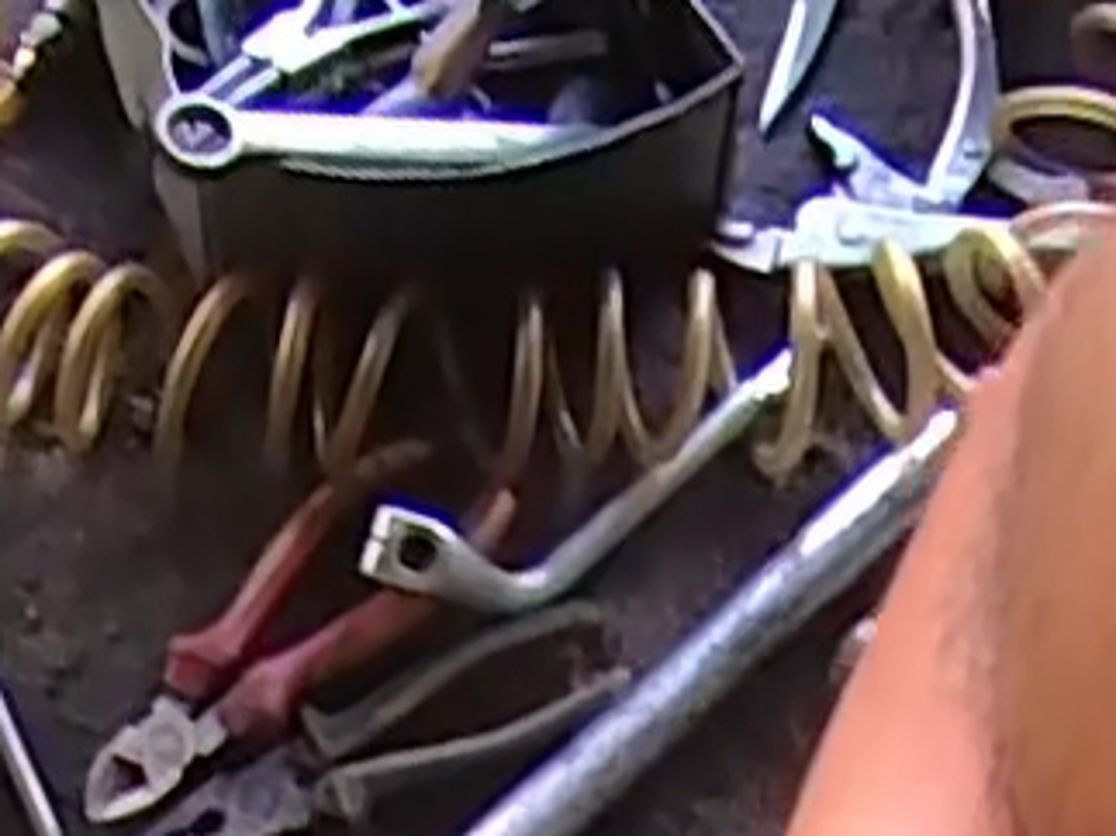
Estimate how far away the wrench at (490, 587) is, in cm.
70.1
